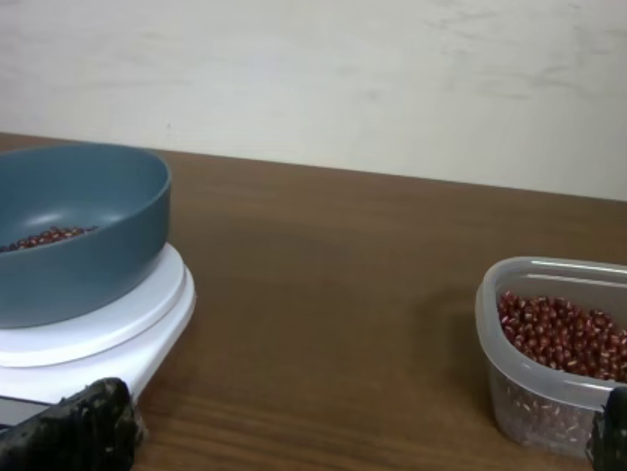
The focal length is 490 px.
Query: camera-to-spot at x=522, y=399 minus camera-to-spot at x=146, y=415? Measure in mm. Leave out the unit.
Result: -56
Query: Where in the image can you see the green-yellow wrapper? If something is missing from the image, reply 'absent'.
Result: absent
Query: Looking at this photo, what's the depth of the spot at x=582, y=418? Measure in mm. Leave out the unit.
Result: 236
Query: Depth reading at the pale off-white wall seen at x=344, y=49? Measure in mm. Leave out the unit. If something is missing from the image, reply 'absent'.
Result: 562
